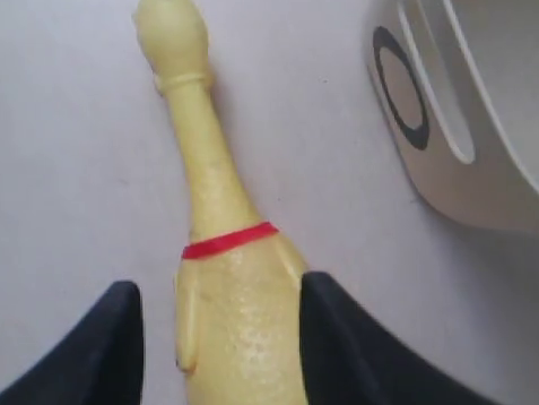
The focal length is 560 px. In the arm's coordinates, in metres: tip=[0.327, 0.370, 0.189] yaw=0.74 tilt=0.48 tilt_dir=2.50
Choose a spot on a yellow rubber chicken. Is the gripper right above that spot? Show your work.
Yellow rubber chicken: at (241, 268)
Spot straight below the gripper: (240, 277)
Error right in the picture: about 0.001 m
Error up in the picture: about 0.004 m
Picture right, in the arm's axes = (cos(yaw), sin(yaw)) = (cos(0.74), sin(0.74)) = (0.738, 0.674)
Picture up, in the arm's axes = (-sin(yaw), cos(yaw)) = (-0.674, 0.738)
Move = error right * picture right + error up * picture up = 0.001 * (0.738, 0.674) + 0.004 * (-0.674, 0.738) = (-0.002, 0.004) m
Goal = tip + move = (0.327, 0.370) + (-0.002, 0.004) = (0.325, 0.374) m
Length of the move = sqrt((-0.002)^2 + 0.004^2) = 0.004 m
Lined up (within 0.02 m)? 0.004 < 0.02, so yes
